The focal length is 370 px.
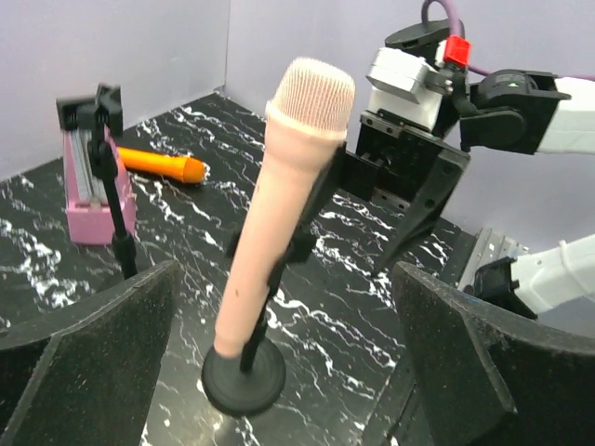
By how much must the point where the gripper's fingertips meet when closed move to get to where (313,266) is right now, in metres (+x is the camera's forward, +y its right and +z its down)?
(0.477, 0.041, 0.051)

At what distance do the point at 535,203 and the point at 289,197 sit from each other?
0.676m

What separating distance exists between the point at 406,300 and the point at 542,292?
42.0 cm

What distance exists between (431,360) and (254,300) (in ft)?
0.584

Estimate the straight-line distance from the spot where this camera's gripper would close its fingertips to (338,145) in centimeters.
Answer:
9.7

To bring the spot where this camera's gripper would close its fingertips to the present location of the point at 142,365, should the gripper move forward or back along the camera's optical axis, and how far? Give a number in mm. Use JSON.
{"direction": "back", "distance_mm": 37}

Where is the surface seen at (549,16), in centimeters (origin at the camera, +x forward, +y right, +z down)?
(54.1, 39.0, -31.5)

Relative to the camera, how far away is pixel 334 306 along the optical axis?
580 millimetres

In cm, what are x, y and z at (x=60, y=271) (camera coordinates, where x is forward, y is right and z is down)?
(53.0, -33.8, 6.7)

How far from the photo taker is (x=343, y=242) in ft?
2.227

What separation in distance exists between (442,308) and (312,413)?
42.1cm

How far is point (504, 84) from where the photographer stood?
330 millimetres

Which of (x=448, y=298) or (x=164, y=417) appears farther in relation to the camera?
(x=164, y=417)

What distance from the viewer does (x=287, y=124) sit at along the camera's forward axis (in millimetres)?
199

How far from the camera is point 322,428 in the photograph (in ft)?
1.487

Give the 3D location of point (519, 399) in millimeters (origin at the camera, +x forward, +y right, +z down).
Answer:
(69, 44, 33)

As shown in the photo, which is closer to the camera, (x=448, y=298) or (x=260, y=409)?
(x=448, y=298)

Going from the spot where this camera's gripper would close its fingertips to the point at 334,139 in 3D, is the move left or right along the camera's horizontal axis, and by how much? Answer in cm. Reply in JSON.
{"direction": "right", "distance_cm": 2.7}

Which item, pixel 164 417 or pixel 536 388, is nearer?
pixel 536 388

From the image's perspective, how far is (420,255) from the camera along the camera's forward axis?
69.2 centimetres

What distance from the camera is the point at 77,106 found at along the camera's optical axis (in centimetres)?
29.9

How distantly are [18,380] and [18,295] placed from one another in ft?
1.800

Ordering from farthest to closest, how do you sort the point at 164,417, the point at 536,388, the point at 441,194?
1. the point at 164,417
2. the point at 441,194
3. the point at 536,388

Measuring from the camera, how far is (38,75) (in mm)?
595

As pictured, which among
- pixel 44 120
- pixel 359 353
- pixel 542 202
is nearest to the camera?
pixel 359 353

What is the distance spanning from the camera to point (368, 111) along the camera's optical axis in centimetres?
33.1

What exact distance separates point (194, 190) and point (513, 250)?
0.661 meters
